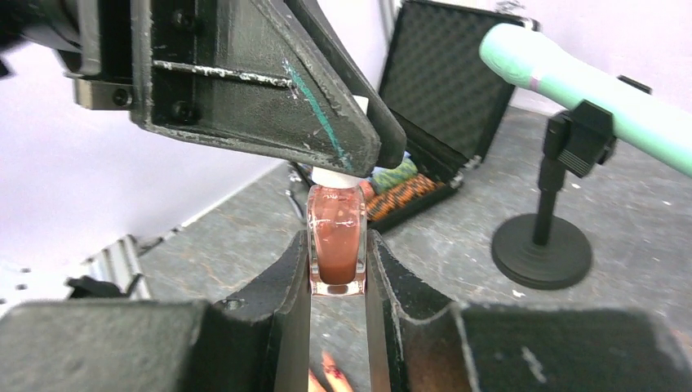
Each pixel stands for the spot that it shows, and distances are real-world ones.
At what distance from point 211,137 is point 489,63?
292mm

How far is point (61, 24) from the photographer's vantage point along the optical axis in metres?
0.145

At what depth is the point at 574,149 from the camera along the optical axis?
0.985 feet

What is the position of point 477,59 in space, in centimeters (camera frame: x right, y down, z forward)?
(19.3, -19.9, 50.6)

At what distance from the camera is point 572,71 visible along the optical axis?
27.1 cm

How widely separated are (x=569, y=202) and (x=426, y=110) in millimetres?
265

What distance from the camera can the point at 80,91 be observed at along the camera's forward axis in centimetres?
11.3

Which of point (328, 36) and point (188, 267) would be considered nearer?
point (328, 36)

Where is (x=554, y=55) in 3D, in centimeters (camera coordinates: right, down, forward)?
(16.9, -11.4, 28.2)

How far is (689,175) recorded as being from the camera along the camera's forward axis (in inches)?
9.08

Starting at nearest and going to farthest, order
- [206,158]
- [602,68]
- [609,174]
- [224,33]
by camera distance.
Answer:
[224,33] < [609,174] < [602,68] < [206,158]

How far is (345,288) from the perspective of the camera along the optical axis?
12.5 cm

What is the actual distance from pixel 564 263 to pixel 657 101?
8.38 inches

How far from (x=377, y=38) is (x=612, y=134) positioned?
0.691 meters

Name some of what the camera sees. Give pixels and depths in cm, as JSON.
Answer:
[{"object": "small brownish polish bottle", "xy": [337, 238], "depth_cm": 12.1}, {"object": "black round-based stand", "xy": [543, 250], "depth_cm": 41.4}]

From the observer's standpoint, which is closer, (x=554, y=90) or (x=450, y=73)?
(x=554, y=90)

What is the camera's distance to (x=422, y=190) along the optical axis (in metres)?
0.518

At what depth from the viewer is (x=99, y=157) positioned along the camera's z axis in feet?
1.977
